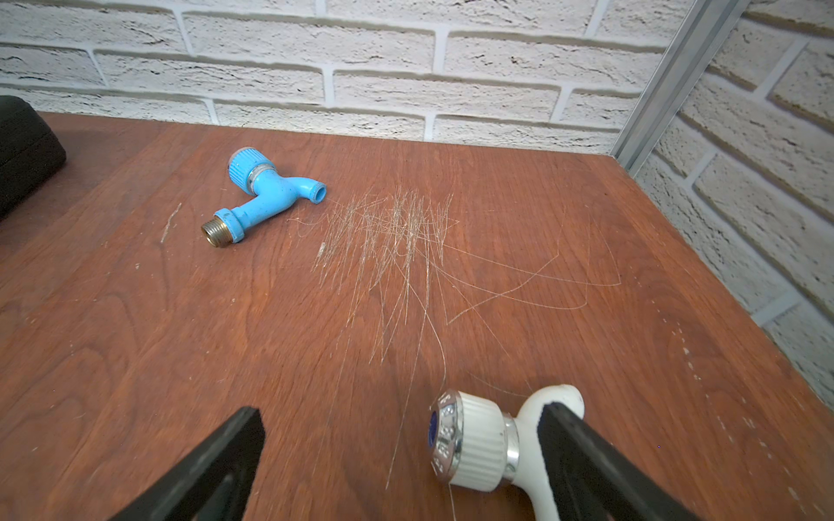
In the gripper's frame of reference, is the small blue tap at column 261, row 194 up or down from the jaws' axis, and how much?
You'd move 2.0 cm up.
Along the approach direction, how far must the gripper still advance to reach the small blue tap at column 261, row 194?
Around 18.5 cm forward.
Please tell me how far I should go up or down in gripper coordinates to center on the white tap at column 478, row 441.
Move the gripper 3.7 cm down.
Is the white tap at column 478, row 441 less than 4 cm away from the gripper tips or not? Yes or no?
no
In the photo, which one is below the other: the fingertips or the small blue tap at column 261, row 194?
In the photo, the fingertips are below the small blue tap at column 261, row 194.
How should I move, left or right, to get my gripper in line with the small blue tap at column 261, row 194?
Looks like left.
